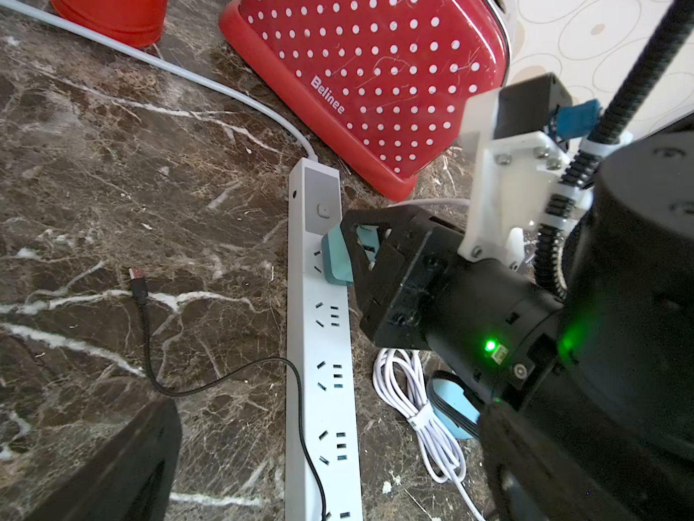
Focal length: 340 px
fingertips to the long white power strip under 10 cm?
Nope.
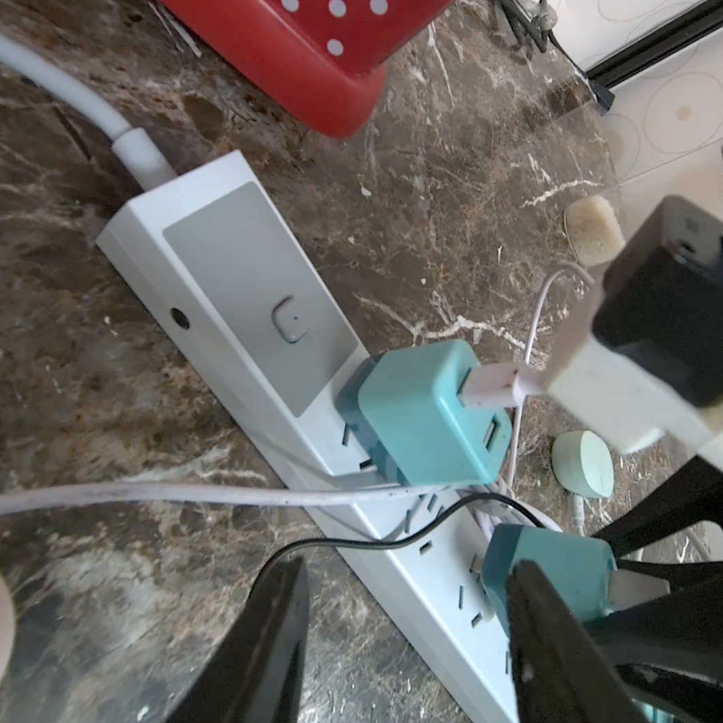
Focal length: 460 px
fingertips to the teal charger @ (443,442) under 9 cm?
Yep.
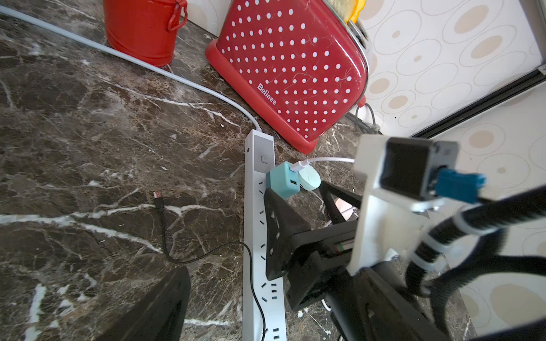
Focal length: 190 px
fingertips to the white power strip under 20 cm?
Nope.
